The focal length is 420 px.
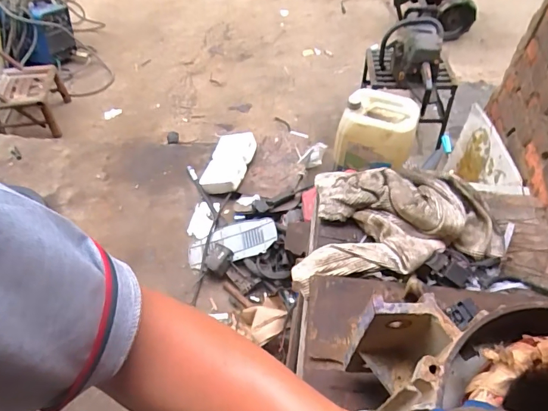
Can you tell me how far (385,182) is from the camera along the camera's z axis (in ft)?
2.23

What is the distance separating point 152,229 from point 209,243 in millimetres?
272

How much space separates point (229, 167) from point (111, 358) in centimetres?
152.3

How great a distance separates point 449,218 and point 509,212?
161 mm

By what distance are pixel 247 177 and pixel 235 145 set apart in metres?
0.16

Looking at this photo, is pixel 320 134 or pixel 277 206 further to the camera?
pixel 320 134

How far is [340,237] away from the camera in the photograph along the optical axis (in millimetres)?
681

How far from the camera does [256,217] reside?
1632mm

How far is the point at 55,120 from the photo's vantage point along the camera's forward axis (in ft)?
7.53

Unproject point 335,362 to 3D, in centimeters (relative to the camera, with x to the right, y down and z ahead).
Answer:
(8.1, 20.8, 56.1)

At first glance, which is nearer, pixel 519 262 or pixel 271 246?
pixel 519 262

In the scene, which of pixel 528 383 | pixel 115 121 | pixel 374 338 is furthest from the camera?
pixel 115 121

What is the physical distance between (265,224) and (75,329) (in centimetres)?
136.0

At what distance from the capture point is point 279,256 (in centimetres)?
154.6

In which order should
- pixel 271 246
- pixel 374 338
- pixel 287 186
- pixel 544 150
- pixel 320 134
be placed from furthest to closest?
pixel 320 134 > pixel 287 186 > pixel 271 246 > pixel 544 150 > pixel 374 338

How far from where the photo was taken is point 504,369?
1.066 ft

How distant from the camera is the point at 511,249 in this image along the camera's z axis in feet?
2.20

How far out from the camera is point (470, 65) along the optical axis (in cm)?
246.3

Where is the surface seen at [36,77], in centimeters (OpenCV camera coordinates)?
(-133.2, -71.5, 236.5)

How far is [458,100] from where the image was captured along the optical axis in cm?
212.5

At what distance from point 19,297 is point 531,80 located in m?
1.48

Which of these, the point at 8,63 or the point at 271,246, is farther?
the point at 8,63

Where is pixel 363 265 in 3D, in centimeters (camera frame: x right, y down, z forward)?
(13.2, 9.0, 62.8)
